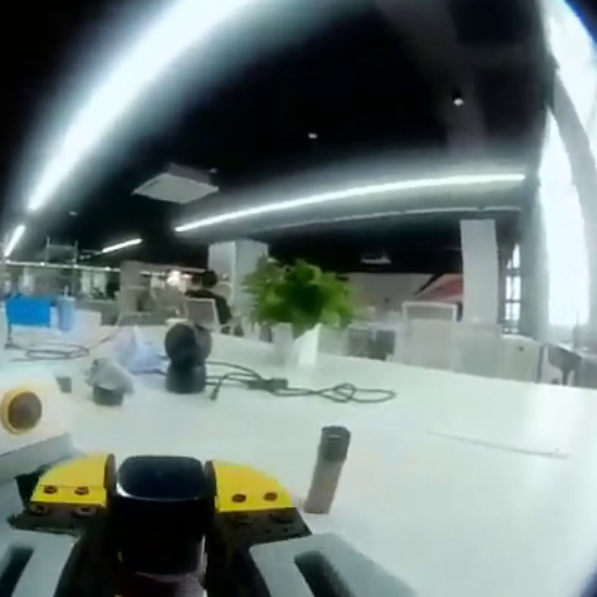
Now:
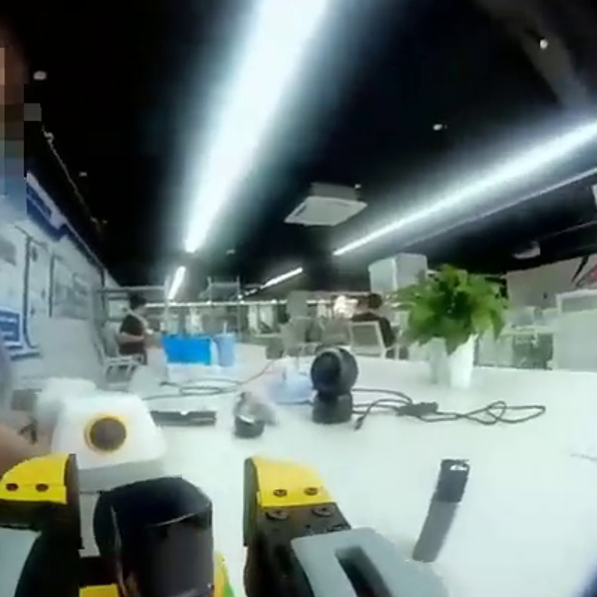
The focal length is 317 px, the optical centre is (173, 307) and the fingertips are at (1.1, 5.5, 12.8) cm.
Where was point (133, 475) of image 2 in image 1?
[46, 453]
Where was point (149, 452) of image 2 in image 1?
[65, 431]
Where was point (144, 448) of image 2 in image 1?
[58, 424]
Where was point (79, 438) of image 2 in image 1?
out of view
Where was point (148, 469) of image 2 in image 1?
[58, 446]
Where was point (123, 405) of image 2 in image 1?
[37, 378]
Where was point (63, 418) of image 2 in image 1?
out of view
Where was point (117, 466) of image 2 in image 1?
[36, 450]
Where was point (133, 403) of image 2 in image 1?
[45, 376]
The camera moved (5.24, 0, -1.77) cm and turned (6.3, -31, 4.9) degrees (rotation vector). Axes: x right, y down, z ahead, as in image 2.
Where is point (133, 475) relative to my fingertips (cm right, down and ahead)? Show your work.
In image 1: (46, 453)
Lens distortion: too large to triangulate
Depth ≈ 18.5 cm
Right of the camera ≈ -2.6 cm
Down from the camera ≈ 11.0 cm
From the fingertips = (right, down, depth) - fingertips = (-2.6, 11.0, 18.5) - (1.1, 5.5, 12.8) = (-3.7, 5.5, 5.7) cm
If I closed now, would that point be between the fingertips? no
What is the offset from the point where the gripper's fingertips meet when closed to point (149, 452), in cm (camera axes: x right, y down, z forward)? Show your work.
In image 1: (65, 431)
Lens distortion: too large to triangulate
Depth ≈ 19.2 cm
Right of the camera ≈ -1.6 cm
Down from the camera ≈ 9.6 cm
From the fingertips = (right, down, depth) - fingertips = (-1.6, 9.6, 19.2) - (1.1, 5.5, 12.8) = (-2.7, 4.1, 6.4) cm
If I closed now, would that point be between the fingertips? no
